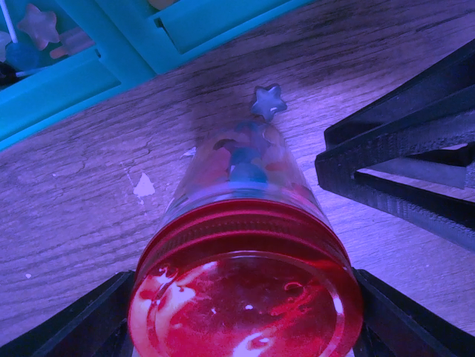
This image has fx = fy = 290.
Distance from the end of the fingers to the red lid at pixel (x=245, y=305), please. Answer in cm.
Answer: 1.9 centimeters.
